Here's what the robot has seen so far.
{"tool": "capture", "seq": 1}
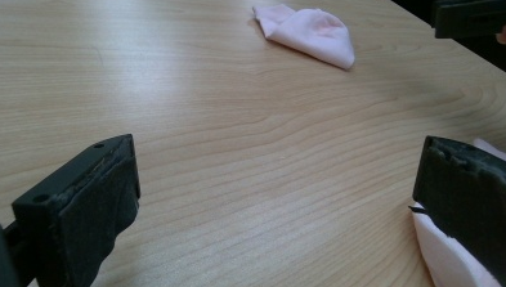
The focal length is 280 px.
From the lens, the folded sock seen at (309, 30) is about 285 millimeters away.
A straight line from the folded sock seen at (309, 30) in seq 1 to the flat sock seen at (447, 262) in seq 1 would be 234 millimeters long.
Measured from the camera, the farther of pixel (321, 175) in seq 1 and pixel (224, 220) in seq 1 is pixel (321, 175) in seq 1.
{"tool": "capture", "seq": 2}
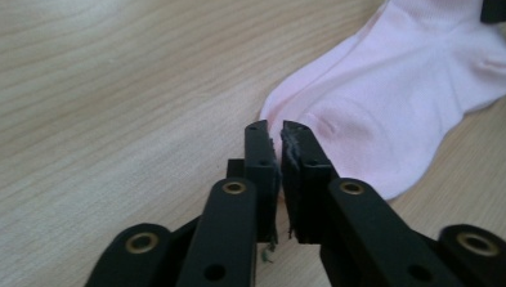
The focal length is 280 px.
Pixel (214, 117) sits 132 millimeters from the camera.
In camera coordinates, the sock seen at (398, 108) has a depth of 141 millimeters.
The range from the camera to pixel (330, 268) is 74 millimeters.
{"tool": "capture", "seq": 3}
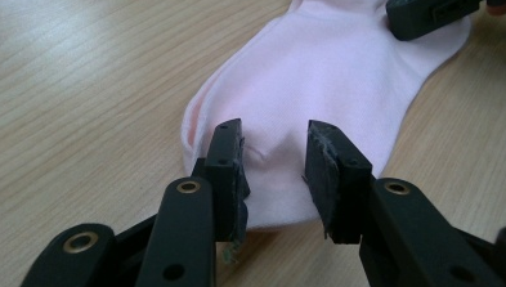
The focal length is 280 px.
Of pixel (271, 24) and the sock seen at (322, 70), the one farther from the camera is pixel (271, 24).
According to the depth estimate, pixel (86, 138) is 111 millimeters from the camera.
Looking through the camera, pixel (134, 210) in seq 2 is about 107 millimeters away.
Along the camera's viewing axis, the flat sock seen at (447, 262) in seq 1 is 127 millimeters out.
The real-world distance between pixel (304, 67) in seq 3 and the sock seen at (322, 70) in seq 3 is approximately 9 millimeters.
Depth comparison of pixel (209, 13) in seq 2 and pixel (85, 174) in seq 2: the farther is pixel (209, 13) in seq 2.
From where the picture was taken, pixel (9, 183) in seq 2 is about 99 millimeters away.
